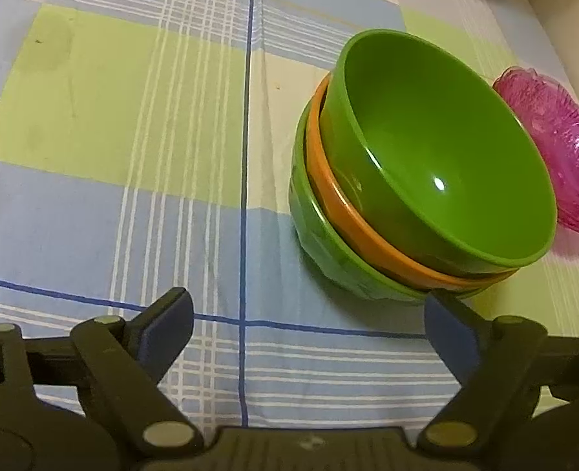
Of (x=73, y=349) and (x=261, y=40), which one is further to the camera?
(x=261, y=40)

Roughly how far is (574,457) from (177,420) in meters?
0.057

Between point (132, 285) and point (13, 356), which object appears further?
point (132, 285)

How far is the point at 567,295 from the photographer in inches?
15.27

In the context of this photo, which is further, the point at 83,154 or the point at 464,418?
the point at 83,154

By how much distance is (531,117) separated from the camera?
0.449 metres

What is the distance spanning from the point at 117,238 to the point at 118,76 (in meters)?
0.125

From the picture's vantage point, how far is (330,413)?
27.4 centimetres

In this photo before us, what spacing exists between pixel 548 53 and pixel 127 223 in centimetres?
62.6

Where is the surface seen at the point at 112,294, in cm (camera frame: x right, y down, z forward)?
(-10.0, 3.5, 26.0)

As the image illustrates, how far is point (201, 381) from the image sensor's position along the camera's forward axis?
0.849ft

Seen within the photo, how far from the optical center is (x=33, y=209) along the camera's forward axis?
0.847 ft

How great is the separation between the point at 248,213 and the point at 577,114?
0.384 metres

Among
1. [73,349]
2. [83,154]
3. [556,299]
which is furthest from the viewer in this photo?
[556,299]

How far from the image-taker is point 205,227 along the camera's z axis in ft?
0.980

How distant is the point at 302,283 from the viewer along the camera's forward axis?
1.003 ft

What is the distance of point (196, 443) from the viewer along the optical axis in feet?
0.208

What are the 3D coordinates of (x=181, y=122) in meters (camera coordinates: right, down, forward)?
(-0.075, -0.077, 0.323)

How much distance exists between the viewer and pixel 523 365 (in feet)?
0.266

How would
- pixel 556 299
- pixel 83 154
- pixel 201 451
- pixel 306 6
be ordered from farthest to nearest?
pixel 306 6, pixel 556 299, pixel 83 154, pixel 201 451

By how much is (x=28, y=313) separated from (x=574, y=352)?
0.252 metres

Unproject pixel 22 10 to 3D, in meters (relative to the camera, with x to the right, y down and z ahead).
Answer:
(-0.213, -0.169, 0.306)

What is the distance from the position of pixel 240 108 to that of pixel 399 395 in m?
0.231
